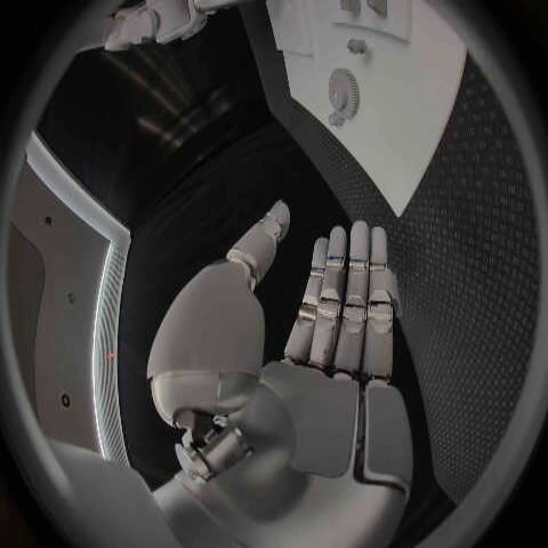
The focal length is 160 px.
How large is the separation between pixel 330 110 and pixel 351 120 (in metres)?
0.056

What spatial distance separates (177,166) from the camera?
1.443 m

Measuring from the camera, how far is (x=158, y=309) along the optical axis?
0.917 meters

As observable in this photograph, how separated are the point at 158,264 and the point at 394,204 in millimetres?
1457

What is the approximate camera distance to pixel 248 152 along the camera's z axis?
1.273 metres

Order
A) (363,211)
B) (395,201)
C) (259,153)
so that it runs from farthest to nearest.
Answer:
(259,153), (363,211), (395,201)

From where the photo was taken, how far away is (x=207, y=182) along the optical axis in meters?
1.269

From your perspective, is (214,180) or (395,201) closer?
(395,201)

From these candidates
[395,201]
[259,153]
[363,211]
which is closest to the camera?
[395,201]

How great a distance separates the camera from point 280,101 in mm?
391

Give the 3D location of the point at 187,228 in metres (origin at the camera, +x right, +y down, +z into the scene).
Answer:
(-0.704, -0.292, 1.107)

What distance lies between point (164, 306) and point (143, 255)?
0.697m

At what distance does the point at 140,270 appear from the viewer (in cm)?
113.4

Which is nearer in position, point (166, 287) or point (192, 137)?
point (166, 287)

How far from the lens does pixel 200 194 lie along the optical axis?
1226 mm

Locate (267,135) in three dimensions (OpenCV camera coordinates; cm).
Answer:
(-8.6, -110.9, 131.8)

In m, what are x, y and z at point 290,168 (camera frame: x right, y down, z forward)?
(0.105, -0.631, 1.054)

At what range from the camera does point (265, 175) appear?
1.086 metres

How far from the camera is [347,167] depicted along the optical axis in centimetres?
25.4

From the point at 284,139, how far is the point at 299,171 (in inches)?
17.73

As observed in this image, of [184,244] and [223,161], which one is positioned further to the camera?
[223,161]

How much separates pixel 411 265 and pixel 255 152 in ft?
4.702

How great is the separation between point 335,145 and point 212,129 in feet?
5.579
